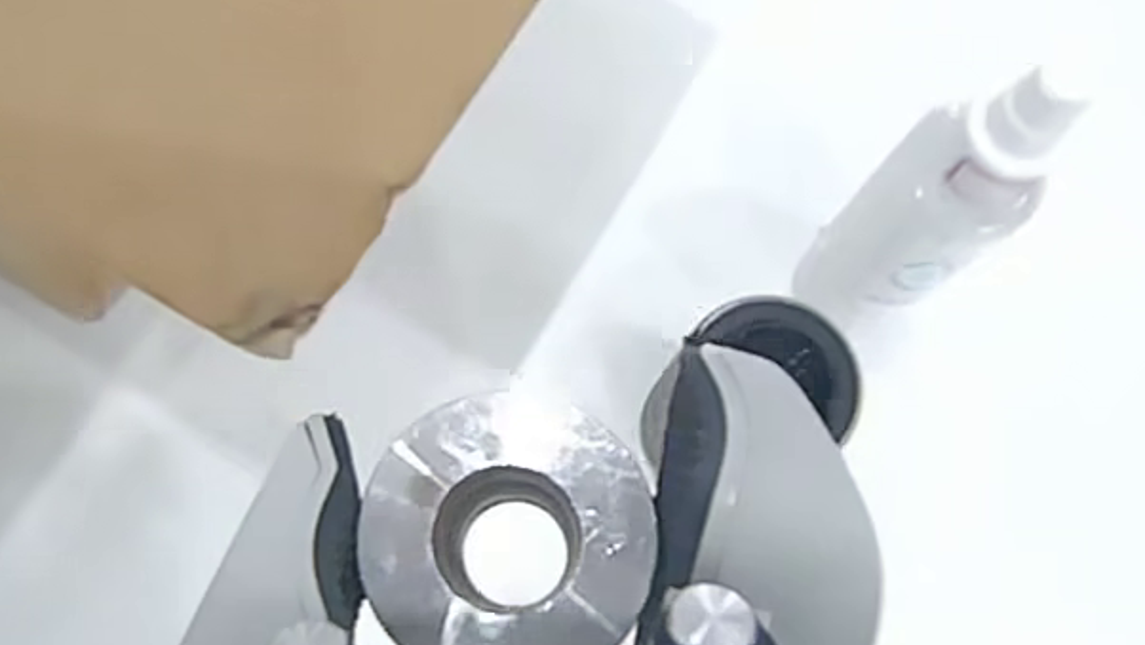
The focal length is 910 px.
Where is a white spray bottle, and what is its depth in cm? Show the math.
Pixel: (950, 195)
Opposite edges: (888, 154), (992, 246)
Size in the image = sqrt((992 - 888)^2 + (246 - 154)^2) = 139 px
Physical size ≈ 3.8 cm
Depth = focal length * physical size / size in the image = 910 * 3.8 / 139 = 24.9 cm
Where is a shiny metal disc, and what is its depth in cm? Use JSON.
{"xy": [506, 560], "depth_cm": 11.0}
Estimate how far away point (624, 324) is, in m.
0.32
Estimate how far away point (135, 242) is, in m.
0.17
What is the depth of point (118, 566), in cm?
30.4
